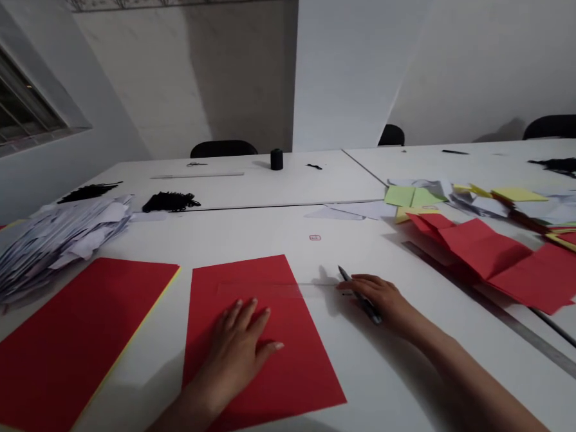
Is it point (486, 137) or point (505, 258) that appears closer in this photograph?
point (505, 258)

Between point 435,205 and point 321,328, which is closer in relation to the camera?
point 321,328

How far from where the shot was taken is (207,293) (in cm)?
38.5

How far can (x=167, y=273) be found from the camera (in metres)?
0.41

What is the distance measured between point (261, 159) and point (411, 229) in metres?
0.74

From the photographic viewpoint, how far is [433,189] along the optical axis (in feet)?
2.40

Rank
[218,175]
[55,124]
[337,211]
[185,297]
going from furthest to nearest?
[55,124], [218,175], [337,211], [185,297]

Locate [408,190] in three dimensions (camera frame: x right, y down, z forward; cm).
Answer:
(39.7, -11.5, 73.2)

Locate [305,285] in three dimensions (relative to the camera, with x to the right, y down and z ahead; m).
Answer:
(0.032, 0.185, 0.416)

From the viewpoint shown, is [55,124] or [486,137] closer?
[55,124]

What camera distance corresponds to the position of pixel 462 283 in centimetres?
44.6

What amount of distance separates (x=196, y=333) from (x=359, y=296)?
0.28 m

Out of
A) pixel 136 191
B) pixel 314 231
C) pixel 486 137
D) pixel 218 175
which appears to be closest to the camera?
pixel 314 231

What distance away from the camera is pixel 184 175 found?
84.0cm

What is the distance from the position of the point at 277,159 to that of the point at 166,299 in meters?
0.75

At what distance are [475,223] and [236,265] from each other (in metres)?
0.62

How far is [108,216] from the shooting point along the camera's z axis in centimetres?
43.8

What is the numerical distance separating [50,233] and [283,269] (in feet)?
1.75

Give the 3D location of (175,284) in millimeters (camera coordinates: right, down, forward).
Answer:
(-235, 188, 397)

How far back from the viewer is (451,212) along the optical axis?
652mm

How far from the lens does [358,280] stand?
1.234 ft

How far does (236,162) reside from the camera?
95.3cm

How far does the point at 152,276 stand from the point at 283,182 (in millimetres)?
578
